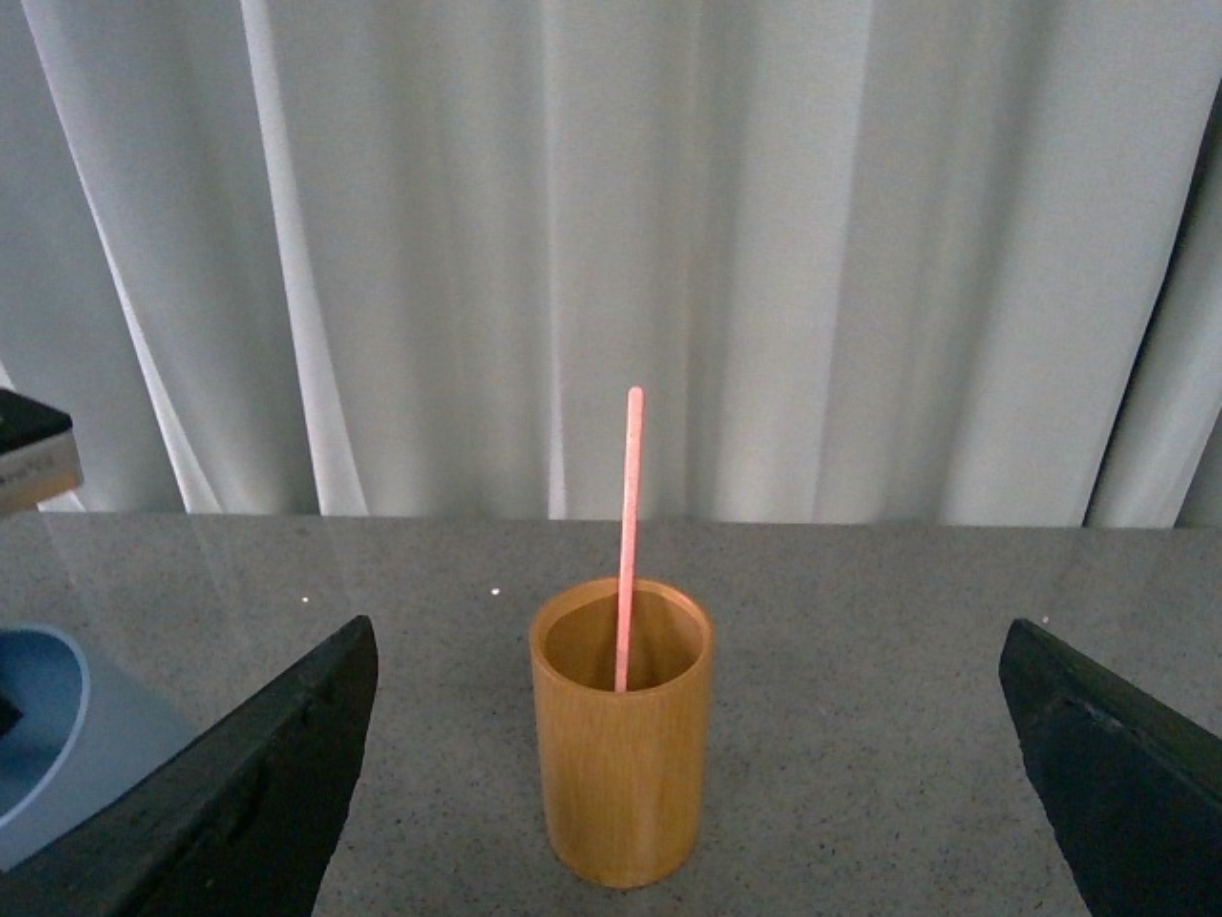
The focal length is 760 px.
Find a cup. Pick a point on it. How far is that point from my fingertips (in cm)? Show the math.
Where the fingertips would meet: at (672, 638), depth ≈ 10.0 cm
Cup: at (621, 755), depth ≈ 31.7 cm
Ahead = object depth − fingertip depth = 31.7 − 10.0 = 21.7 cm
Right of the fingertips ≈ -0.4 cm
Down from the fingertips ≈ 9.8 cm
Distance = √(ahead² + right² + down²) = √(21.7² + (-0.4)² + 9.8²) = 23.8 cm
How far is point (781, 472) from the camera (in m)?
0.625
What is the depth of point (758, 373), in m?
0.585
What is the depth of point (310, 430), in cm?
61.5
